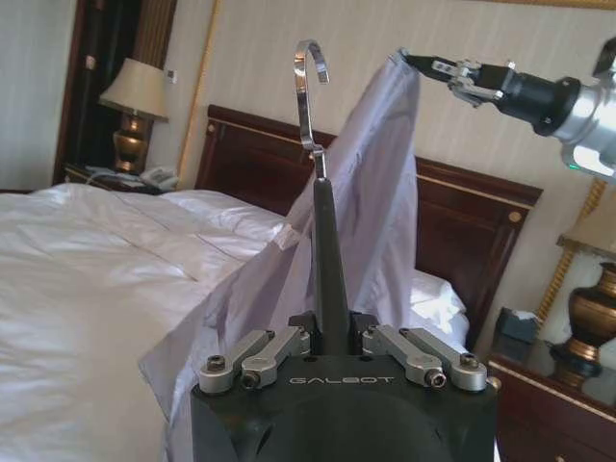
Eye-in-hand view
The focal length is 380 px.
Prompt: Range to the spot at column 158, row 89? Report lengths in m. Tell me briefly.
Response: Estimated at 2.46 m.

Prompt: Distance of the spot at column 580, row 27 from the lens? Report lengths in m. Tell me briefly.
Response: 1.59 m or so.

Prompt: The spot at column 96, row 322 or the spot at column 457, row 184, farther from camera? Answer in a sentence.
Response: That's the spot at column 457, row 184.

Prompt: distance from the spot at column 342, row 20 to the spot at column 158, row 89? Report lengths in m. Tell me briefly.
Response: Around 1.25 m, point to point.

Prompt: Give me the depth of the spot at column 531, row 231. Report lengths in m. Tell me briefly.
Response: Roughly 1.71 m from the viewpoint.

